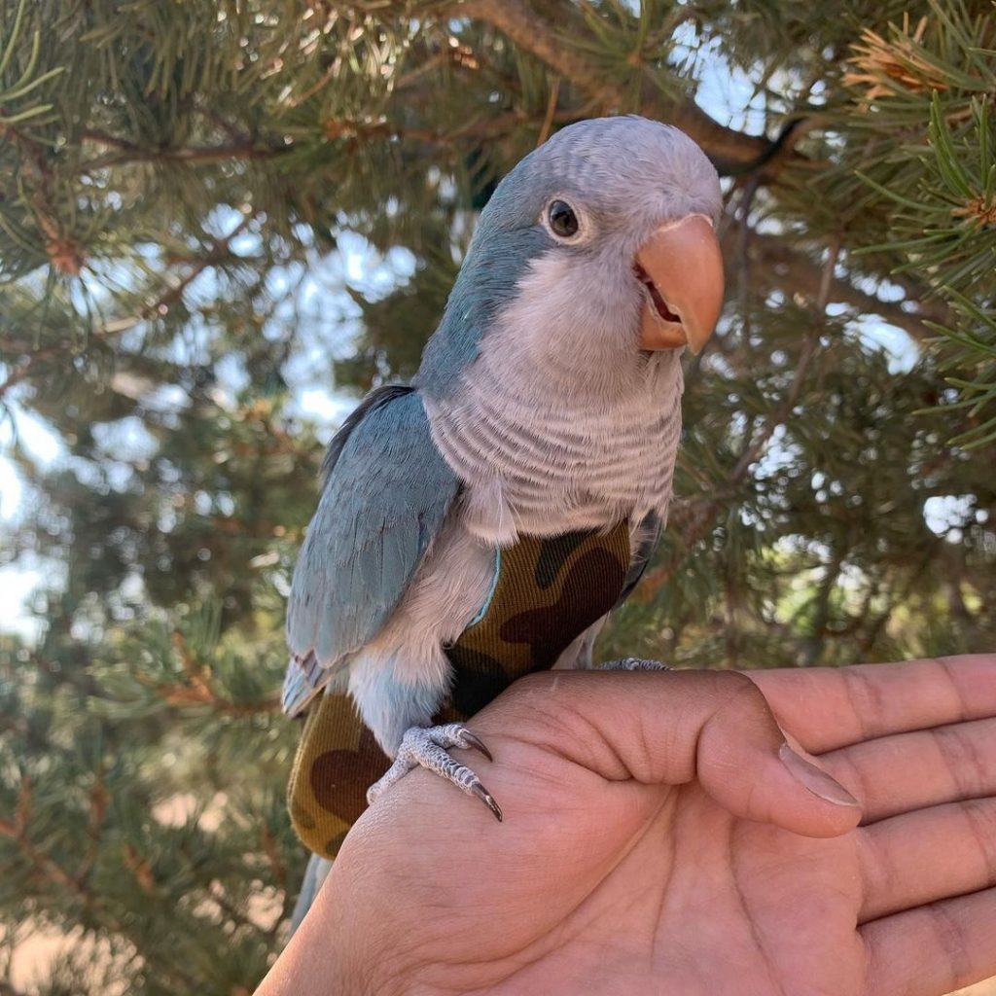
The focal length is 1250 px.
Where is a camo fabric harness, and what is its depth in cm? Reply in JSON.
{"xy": [480, 661], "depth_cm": 24.7}
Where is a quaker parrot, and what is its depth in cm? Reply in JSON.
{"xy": [508, 454], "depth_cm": 23.3}
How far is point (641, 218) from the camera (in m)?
0.221
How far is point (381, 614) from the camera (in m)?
0.247
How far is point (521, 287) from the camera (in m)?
0.233
